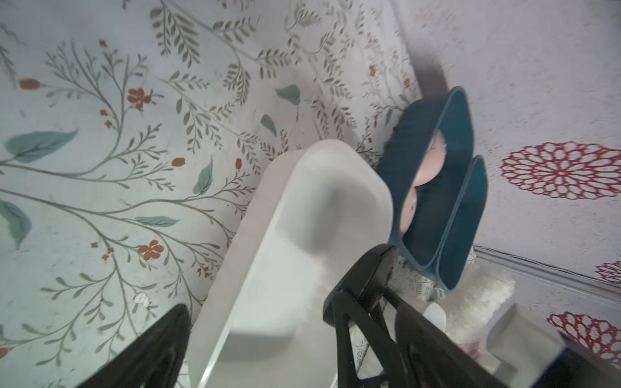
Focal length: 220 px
Tell me the depth offset from point (172, 188) to point (300, 359). -> Looks like 110 millimetres.
Estimate the distance from the camera to point (316, 204). -> Somewhere near 260 millimetres.
how far away is point (156, 252) from the camera in this shot -> It's roughly 170 millimetres from the lens.
